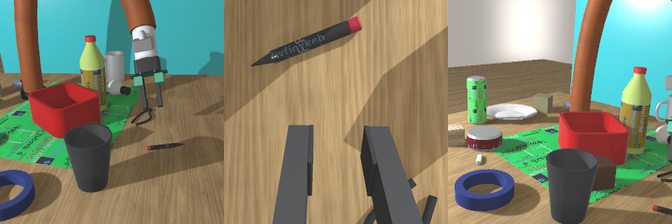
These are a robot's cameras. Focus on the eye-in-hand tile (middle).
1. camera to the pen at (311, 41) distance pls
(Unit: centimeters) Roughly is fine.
around 20 centimetres
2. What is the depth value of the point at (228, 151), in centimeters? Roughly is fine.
around 22 centimetres
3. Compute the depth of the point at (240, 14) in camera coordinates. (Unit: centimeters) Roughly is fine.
around 22 centimetres
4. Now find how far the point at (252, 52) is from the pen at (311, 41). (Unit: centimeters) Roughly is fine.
around 5 centimetres
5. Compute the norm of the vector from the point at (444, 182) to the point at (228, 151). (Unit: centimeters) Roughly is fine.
around 16 centimetres
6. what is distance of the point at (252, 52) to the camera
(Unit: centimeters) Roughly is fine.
around 22 centimetres
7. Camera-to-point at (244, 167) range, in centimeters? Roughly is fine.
around 21 centimetres
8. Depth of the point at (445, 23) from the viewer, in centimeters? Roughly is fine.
around 20 centimetres
